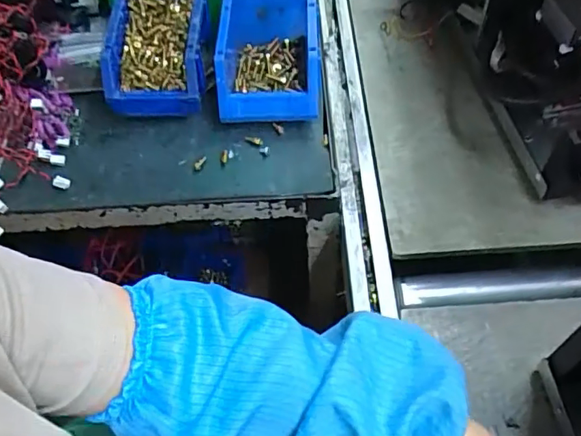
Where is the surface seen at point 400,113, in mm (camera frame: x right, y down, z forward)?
(132, -124, 626)

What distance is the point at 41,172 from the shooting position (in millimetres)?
551

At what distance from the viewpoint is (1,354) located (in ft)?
0.73

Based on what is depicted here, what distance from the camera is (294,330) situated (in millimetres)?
341

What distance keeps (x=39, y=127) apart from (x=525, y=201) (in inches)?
20.73

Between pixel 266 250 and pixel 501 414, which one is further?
pixel 266 250

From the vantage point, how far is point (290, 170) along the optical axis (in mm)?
561

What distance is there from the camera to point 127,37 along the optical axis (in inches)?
23.12

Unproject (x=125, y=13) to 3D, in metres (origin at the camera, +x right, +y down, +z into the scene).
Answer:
(-0.189, -0.236, 0.608)

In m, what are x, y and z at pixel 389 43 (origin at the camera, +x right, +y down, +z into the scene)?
(0.130, -0.230, 0.693)

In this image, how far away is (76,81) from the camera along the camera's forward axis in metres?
0.63

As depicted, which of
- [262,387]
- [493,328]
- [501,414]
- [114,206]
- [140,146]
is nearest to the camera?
[262,387]

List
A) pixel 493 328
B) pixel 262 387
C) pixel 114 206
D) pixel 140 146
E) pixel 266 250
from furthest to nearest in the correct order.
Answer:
1. pixel 266 250
2. pixel 140 146
3. pixel 114 206
4. pixel 493 328
5. pixel 262 387

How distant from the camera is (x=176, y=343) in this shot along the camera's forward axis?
0.950ft

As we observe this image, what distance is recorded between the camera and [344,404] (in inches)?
11.94

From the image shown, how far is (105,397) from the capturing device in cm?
27.3

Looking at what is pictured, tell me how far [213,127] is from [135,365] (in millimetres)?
359

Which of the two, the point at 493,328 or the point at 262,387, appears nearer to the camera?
the point at 262,387

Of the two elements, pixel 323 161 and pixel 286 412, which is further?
pixel 323 161

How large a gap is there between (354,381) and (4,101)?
500mm

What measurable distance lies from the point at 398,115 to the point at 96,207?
35.5 cm

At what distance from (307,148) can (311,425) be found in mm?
337

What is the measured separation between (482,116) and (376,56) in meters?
0.16
